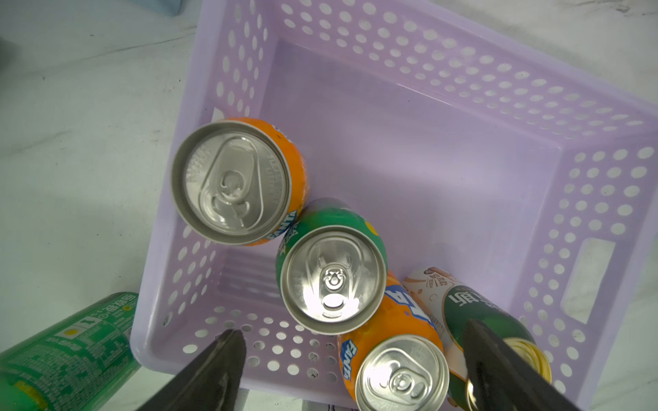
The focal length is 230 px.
Laterally, the bright green can at <332, 264> lies away from the gripper tips by 4 millimeters to the left.
The sideways and vertical offset from the gripper's axis to the corner orange can at <238, 169> is 48 millimeters to the left and 54 millimeters up.
To line the gripper up with the bright green can at <332, 264> in its own frame, it must move 10 millimeters up.
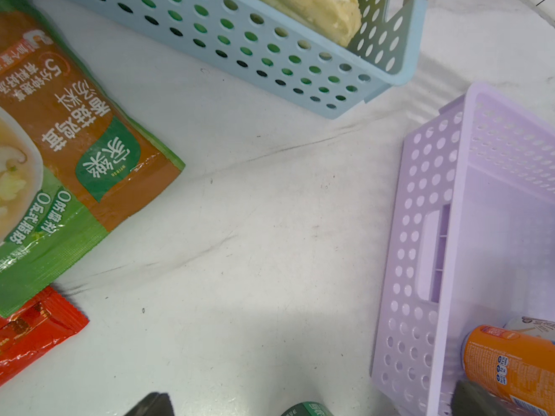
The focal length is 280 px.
Laterally, the soup packet at <17, 164> lies away from the gripper tips by 155 millimeters to the left.
To line the gripper up with the soup packet at <17, 164> in its own frame, it must move 53 millimeters up.
